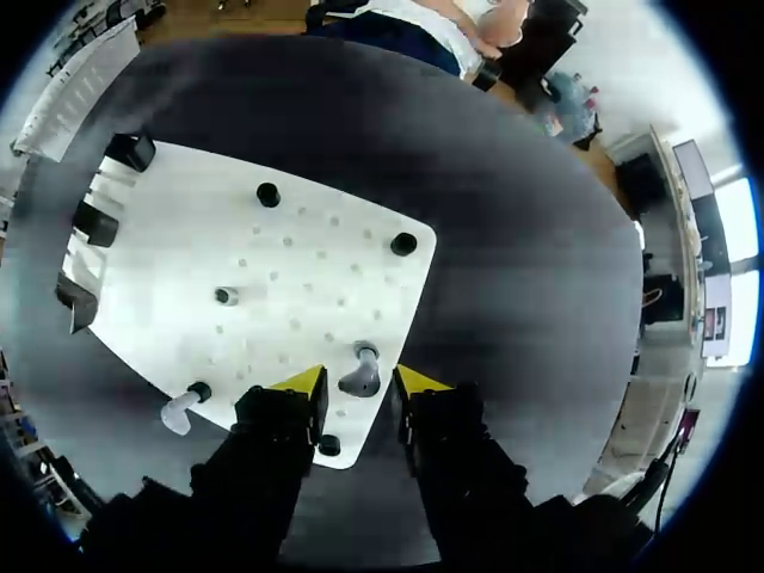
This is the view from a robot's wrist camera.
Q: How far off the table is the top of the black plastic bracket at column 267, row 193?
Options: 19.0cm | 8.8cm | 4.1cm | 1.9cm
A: 1.9cm
